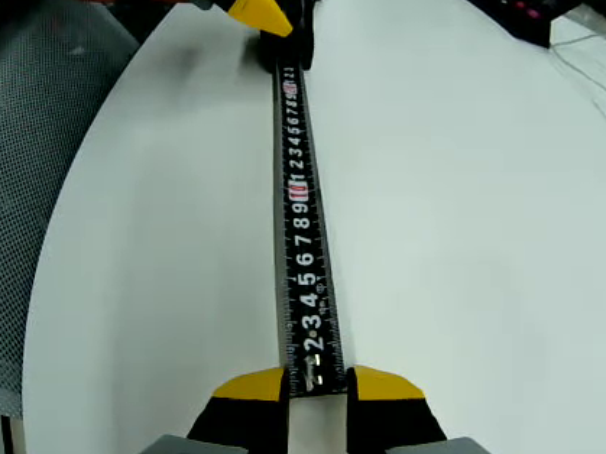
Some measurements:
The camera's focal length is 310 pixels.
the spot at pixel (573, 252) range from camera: 14.0 cm.
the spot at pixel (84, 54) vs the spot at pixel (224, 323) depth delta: 11.0 cm.
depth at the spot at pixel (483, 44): 25.1 cm.
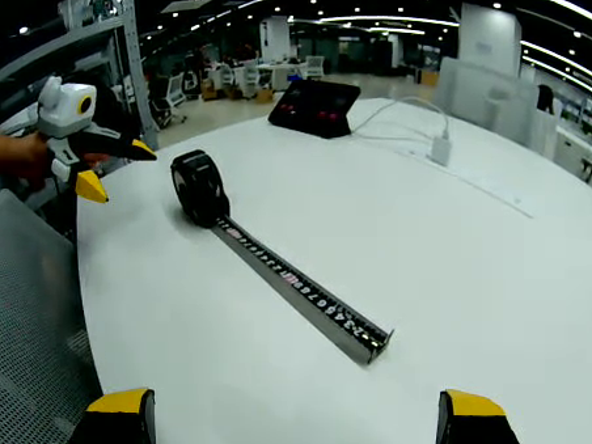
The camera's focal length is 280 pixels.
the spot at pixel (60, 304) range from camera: 23.4 cm.
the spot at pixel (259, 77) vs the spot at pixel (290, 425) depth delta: 378.9 cm.
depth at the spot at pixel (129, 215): 38.8 cm.
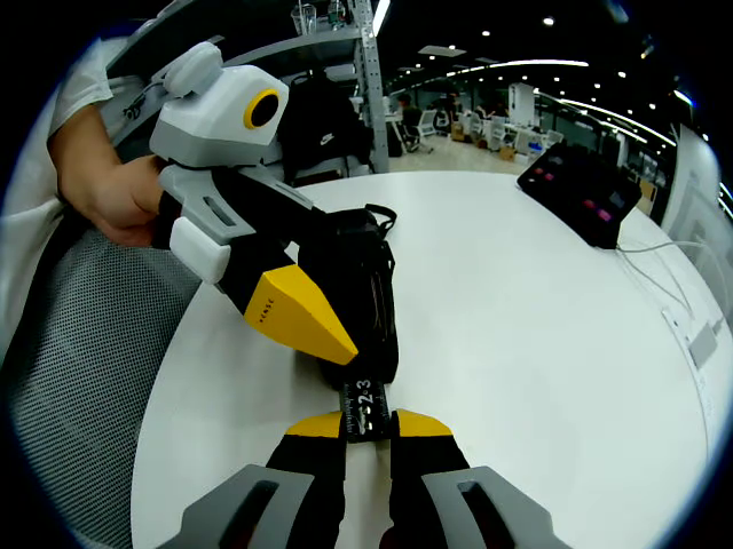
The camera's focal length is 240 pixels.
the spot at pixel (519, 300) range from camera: 18.1 cm.
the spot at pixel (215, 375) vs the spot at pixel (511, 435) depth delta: 5.2 cm.
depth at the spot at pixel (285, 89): 8.9 cm.
